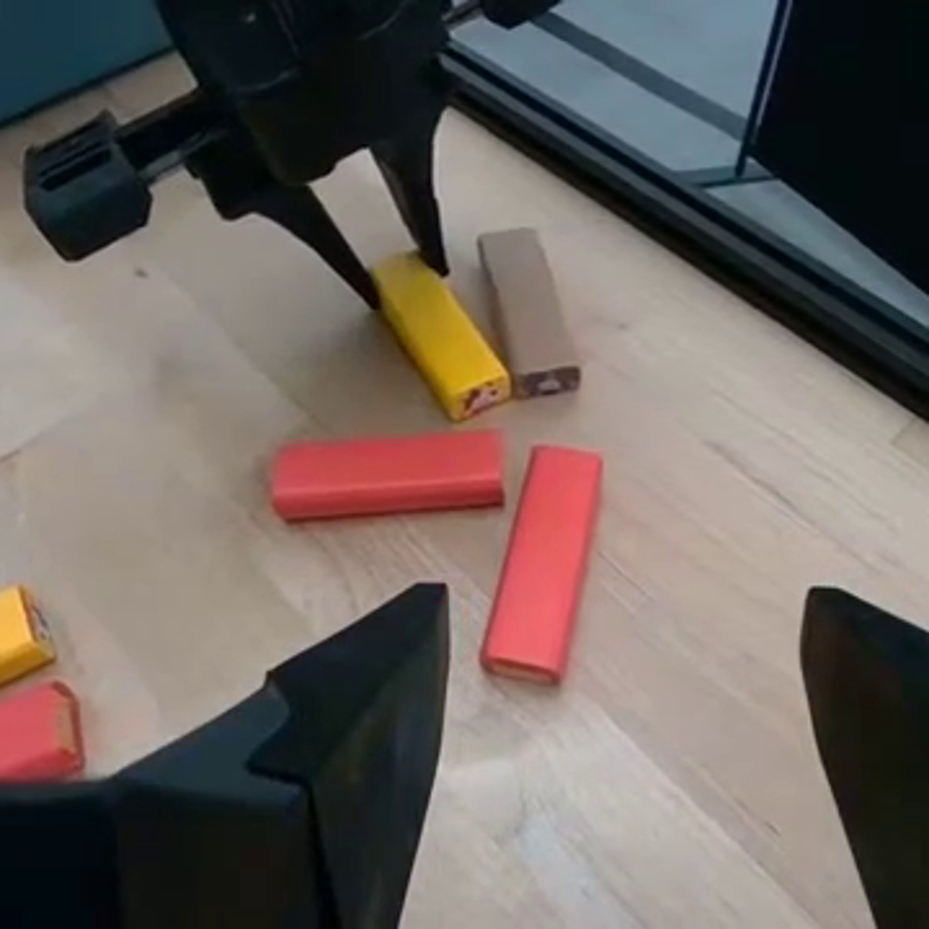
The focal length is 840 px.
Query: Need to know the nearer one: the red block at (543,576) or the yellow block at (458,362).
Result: the red block
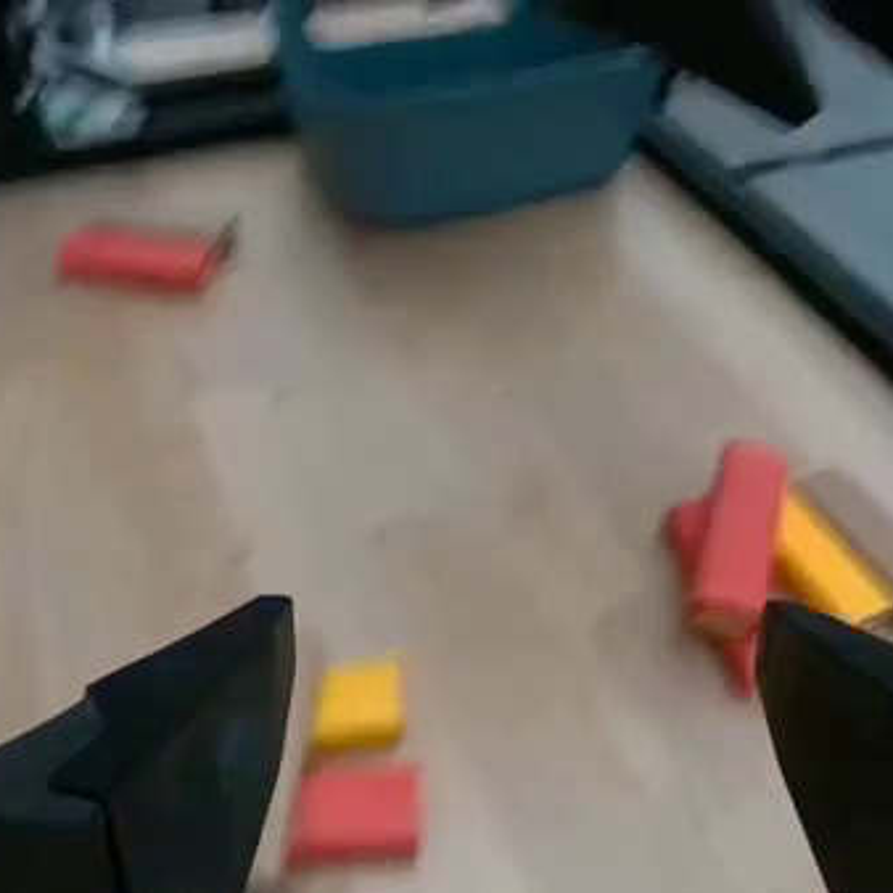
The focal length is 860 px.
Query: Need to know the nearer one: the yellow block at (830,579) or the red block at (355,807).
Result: the red block
